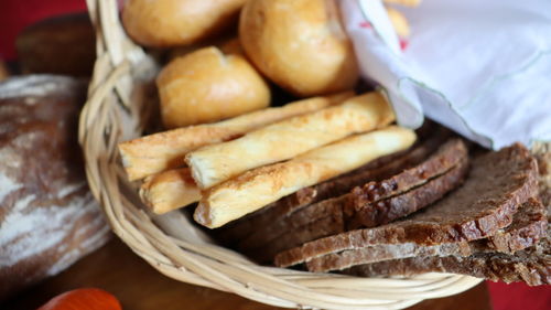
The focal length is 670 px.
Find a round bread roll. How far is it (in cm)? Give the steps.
Pixel: (208, 88)
Edge pixels: (159, 93), (265, 82)
Span in pixels = √((265 − 159)² + (93 − 82)²) = 107 px
True span ≈ 6.7 cm
Depth = focal length × true span ÷ span in pixels = 670 × 6.7 ÷ 107 = 42.0 cm
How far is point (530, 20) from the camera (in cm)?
43.7
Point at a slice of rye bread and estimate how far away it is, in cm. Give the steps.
Pixel: (450, 212)
Edge pixels: (278, 265), (536, 177)
Span in pixels = √((536 − 278)² + (265 − 177)²) = 273 px
True span ≈ 14.3 cm
Depth = focal length × true span ÷ span in pixels = 670 × 14.3 ÷ 273 = 35.1 cm
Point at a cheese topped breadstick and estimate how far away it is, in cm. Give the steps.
Pixel: (207, 134)
Edge pixels: (123, 162), (350, 92)
Span in pixels = √((350 − 123)² + (162 − 92)²) = 238 px
True span ≈ 13.3 cm
Depth = focal length × true span ÷ span in pixels = 670 × 13.3 ÷ 238 = 37.4 cm
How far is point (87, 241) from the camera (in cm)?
45.2
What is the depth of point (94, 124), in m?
0.410
